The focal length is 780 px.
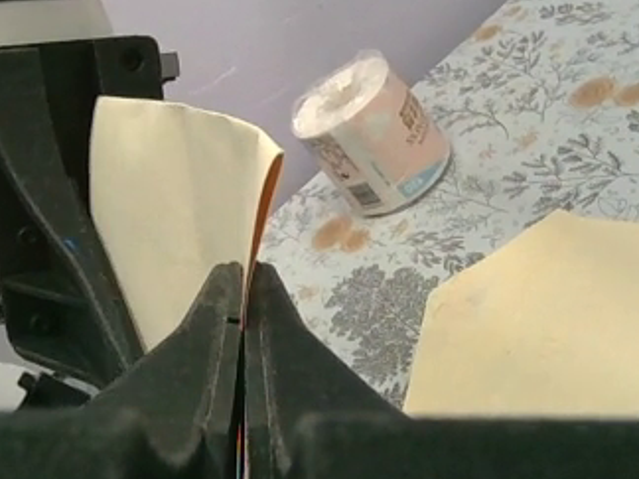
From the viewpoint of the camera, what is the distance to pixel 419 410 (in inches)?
20.99

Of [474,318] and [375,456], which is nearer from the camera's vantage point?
[375,456]

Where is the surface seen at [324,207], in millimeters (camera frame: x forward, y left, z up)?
(800, -4, 33)

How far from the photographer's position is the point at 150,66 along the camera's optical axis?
25.2cm

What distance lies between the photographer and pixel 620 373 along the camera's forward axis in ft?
1.522

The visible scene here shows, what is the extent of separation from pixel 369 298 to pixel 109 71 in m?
0.430

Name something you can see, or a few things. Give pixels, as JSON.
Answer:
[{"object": "letter", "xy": [174, 211]}]

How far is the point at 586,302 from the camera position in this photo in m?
0.515

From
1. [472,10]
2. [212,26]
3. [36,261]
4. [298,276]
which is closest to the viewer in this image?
[36,261]

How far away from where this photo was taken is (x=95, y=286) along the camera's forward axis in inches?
8.03

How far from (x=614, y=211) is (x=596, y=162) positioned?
62 millimetres

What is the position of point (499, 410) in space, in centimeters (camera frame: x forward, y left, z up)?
(49.5, -11.0, -10.5)

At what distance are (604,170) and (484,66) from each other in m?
0.261

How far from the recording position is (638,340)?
0.474 m

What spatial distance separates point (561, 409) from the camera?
0.470 m

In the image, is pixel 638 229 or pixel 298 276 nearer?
pixel 638 229

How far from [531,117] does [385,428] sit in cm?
69.6

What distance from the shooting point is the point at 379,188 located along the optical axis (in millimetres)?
698
